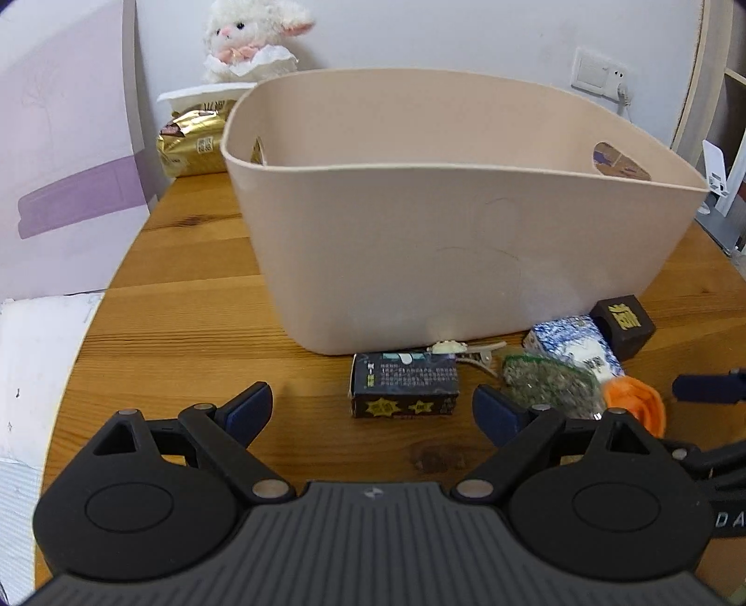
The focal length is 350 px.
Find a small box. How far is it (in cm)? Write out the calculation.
Pixel: (413, 383)
Endpoints: (350, 385), (457, 383)
Span in pixels = √((457 - 350)² + (385 - 383)²) = 107 px
Physical span ≈ 5.0 cm
Depth = focal length × physical span / span in pixels = 350 × 5.0 / 107 = 16.4 cm
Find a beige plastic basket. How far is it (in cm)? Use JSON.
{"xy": [413, 207], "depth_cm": 11.1}
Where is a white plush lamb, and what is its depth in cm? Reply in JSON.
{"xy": [245, 34], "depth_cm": 32.8}
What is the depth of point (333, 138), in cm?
27.1
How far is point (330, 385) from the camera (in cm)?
18.3
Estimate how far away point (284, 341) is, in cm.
20.2
